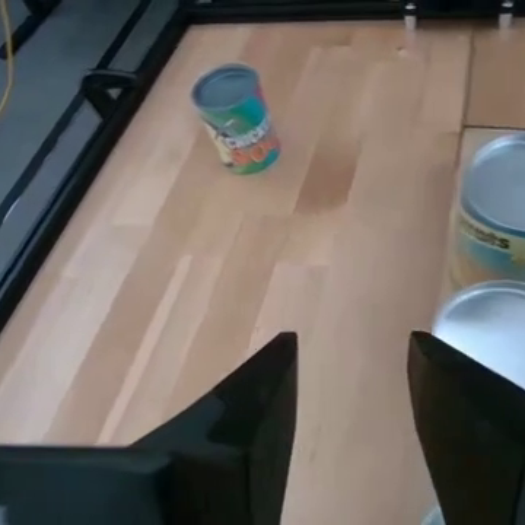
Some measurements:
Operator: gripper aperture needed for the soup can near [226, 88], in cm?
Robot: Approx. 6.1 cm
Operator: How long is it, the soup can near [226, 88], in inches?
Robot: Approx. 4.1 in
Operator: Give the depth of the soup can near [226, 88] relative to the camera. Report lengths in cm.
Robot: Approx. 44.2 cm
